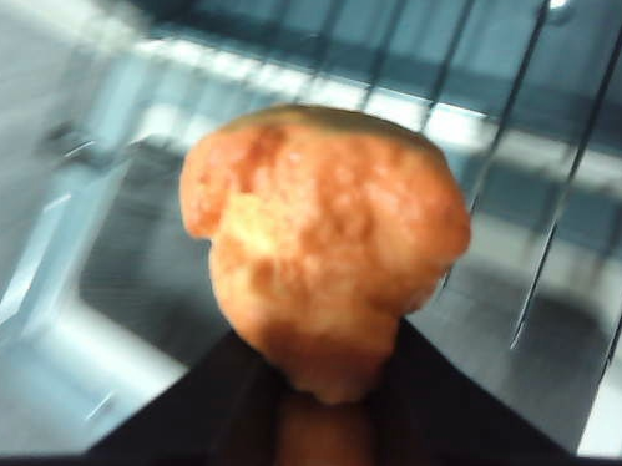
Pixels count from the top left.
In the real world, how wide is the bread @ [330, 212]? 44 millimetres
